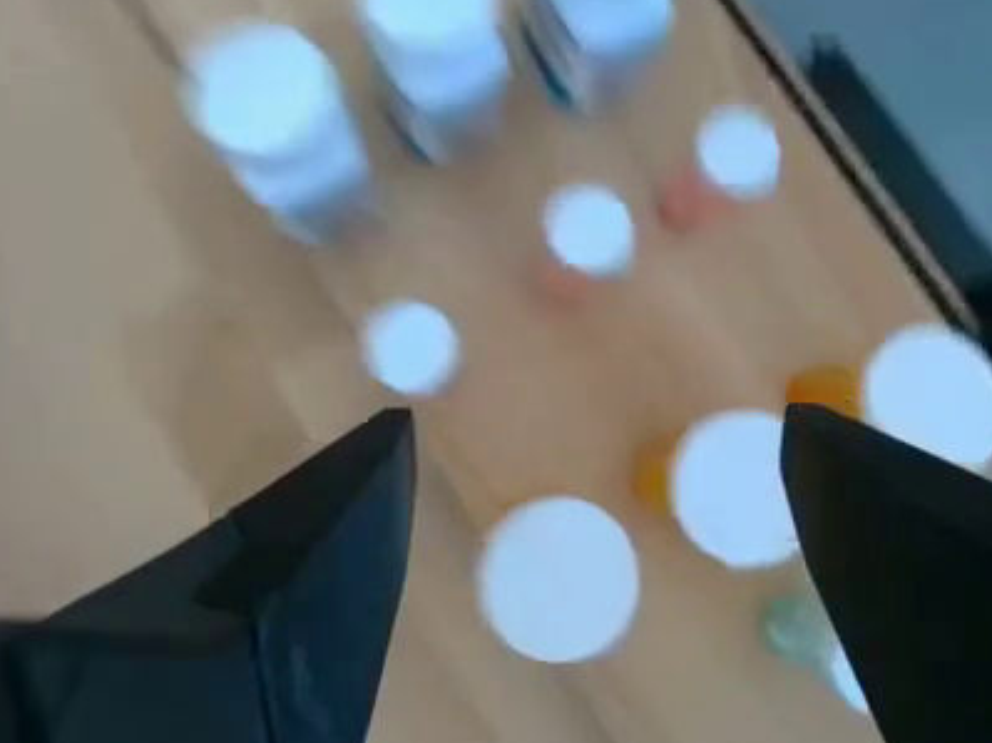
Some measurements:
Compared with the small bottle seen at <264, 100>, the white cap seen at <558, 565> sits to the right in the photo.
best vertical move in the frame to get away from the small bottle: down
